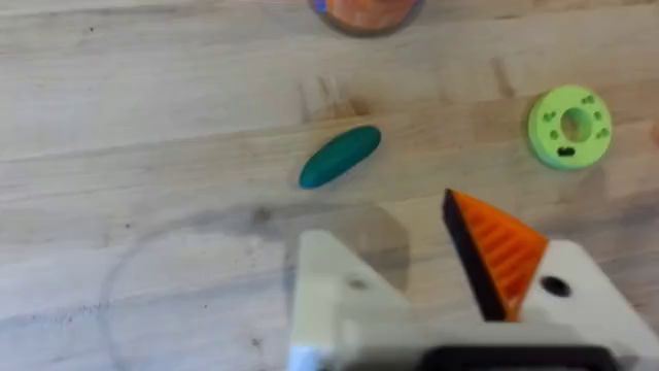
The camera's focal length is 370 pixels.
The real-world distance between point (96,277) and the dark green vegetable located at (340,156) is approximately 25.2cm.
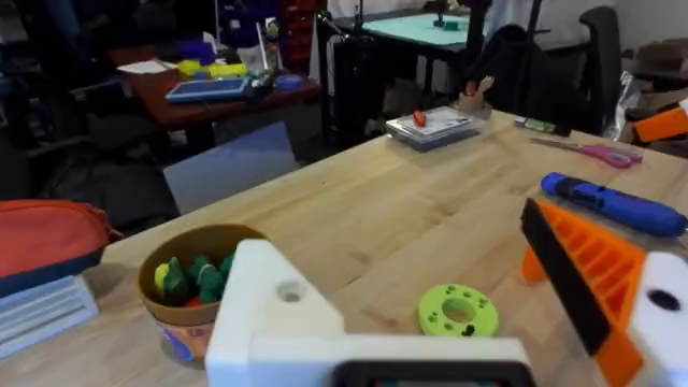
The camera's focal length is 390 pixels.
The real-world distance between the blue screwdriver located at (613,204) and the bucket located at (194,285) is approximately 61.3cm.
